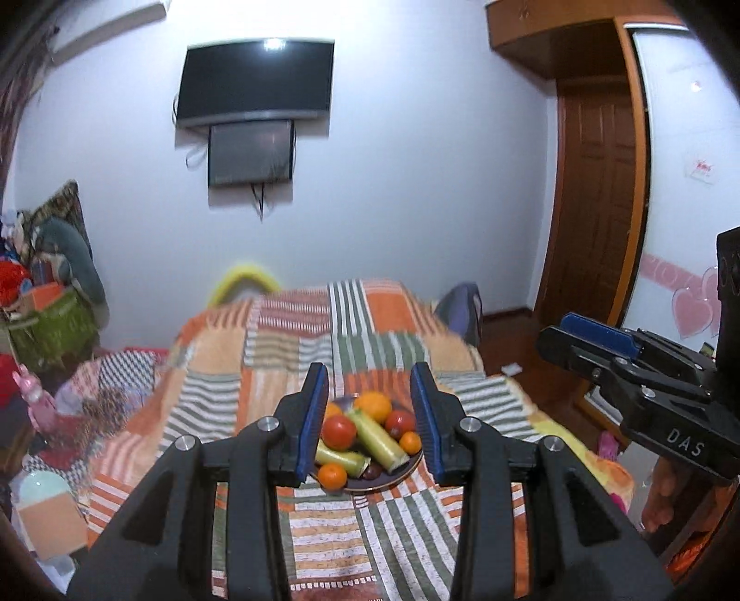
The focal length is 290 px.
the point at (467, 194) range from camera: 158.7cm
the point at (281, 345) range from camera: 58.5cm
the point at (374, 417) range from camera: 41.1cm
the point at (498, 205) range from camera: 170.2cm
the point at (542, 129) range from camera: 159.9cm
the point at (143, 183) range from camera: 95.0cm
